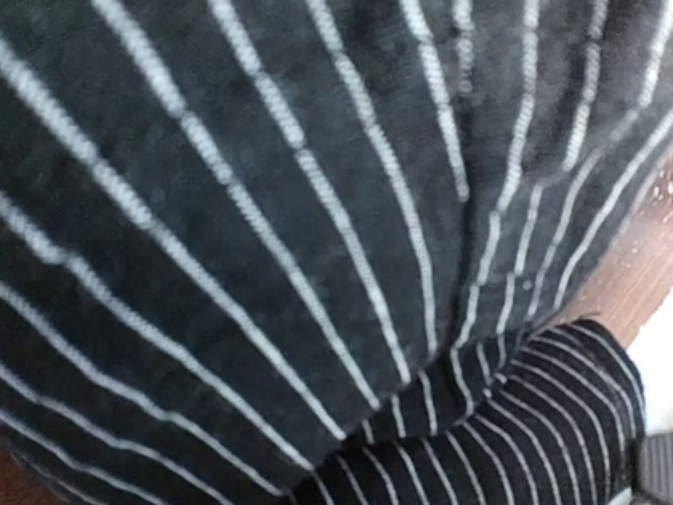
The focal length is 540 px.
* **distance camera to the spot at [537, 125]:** 5.5cm.
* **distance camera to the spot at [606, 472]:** 9.7cm.
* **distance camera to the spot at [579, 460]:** 9.5cm.
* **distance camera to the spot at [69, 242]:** 4.1cm.
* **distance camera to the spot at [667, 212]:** 21.2cm.
